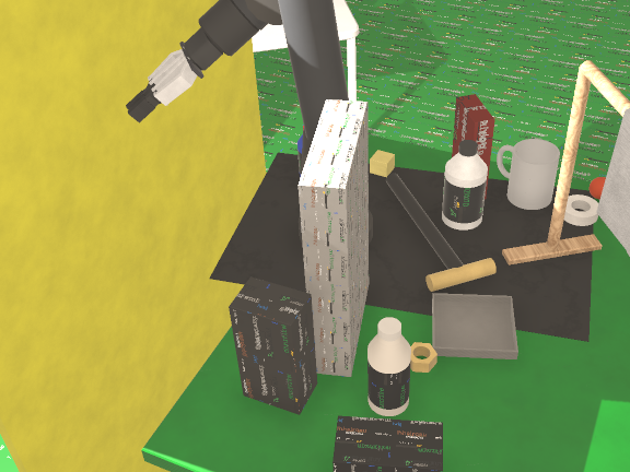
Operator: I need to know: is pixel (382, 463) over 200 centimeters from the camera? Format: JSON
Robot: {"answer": false}
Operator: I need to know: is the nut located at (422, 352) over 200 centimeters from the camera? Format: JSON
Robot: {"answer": false}
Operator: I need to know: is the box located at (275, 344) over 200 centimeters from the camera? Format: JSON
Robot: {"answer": false}
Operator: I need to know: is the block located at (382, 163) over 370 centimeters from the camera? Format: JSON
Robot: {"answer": false}
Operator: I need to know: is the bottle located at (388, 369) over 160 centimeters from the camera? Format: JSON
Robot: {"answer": false}
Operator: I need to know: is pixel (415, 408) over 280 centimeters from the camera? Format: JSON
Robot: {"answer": false}
